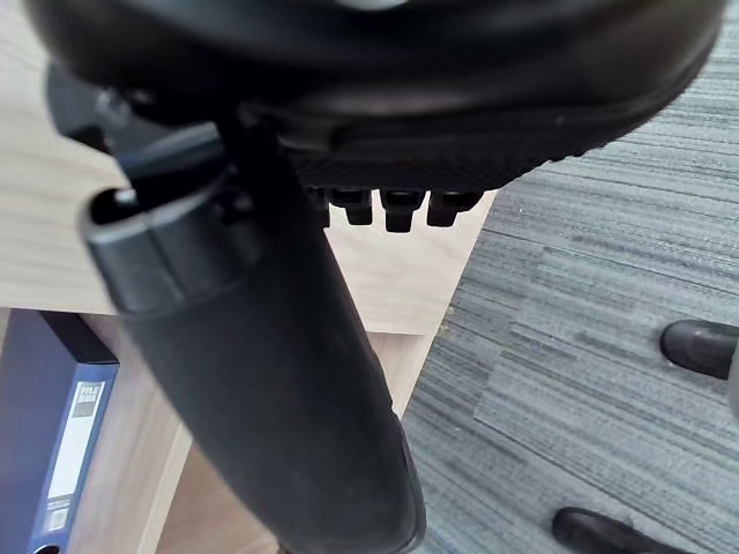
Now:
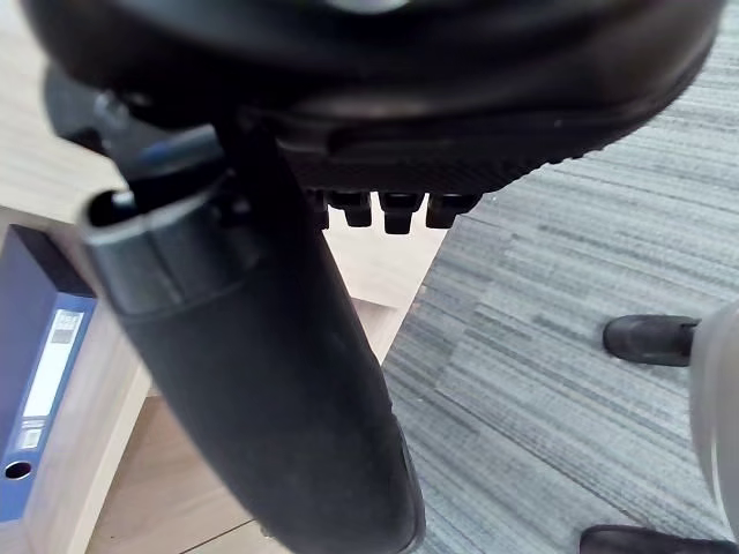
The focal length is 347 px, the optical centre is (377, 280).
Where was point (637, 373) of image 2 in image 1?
[696, 391]
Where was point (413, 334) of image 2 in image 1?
[444, 358]
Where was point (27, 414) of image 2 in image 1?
[52, 495]
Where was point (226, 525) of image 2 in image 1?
out of view
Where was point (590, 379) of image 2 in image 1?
[645, 399]
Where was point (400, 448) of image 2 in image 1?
on the gripper
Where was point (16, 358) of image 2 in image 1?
[36, 434]
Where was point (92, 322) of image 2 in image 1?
[115, 390]
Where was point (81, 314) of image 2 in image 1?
[102, 383]
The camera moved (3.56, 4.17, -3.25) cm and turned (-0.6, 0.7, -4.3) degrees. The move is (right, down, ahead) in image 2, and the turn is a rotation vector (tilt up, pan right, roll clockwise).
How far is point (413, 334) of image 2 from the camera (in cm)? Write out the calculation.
In image 1: (444, 358)
Lens distortion: small
With the camera's turn undone = (444, 358) rotated by (0.6, -0.7, 4.3) degrees = (434, 359)
Parallax in y = 359 - 334 = 25 px
Pixels from centre = 359 - 280 = 79 px
Depth = (focal length * move down - pixels from centre * move ahead) / parallax = (347 * 4.17 - 79 * (-3.25)) / 25 = (1446.99 - (-256.75)) / 25 = 1703.74 / 25 = 68.1 cm
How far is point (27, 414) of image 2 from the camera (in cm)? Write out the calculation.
In image 1: (52, 495)
Lens distortion: too large to triangulate
Depth ≈ 37.7 cm
